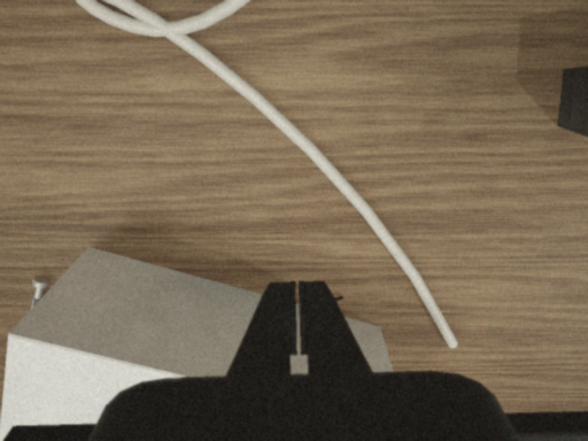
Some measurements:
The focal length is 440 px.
Estimate how far from the lens the bolt at (x=39, y=287) is. Its depth is about 27.5 cm.
From the camera's point of view, is the box at (x=130, y=338) more than 30 cm away? Write 1 for yes and 0 for no. 0
Is the surface at (x=322, y=84) nearer to the point the photo was taken from than the surface at (x=23, y=257)? Write 1 for yes and 0 for no. 1
What is the distance between the camera and the surface at (x=296, y=133)? 24.1 cm or so.
From the camera's point of view, is the surface at (x=399, y=44) more than 11 cm away? Write 1 for yes and 0 for no. 1
Could you estimate how far the surface at (x=481, y=136) is from the camera? 24.9 cm from the camera.
Quick sanity check: the surface at (x=360, y=222) more than 20 cm out from the camera? Write 1 for yes and 0 for no. 1
